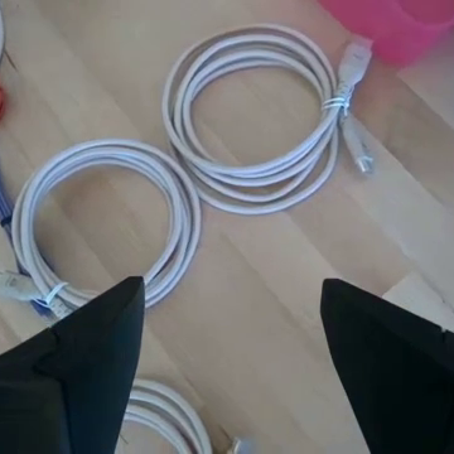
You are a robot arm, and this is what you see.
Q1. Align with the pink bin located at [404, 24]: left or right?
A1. Right

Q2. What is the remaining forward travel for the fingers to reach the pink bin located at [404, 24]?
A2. Approx. 21.3 cm

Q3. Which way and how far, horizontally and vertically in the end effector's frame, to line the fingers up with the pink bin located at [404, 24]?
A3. 13.0 cm to the right / 8.6 cm up

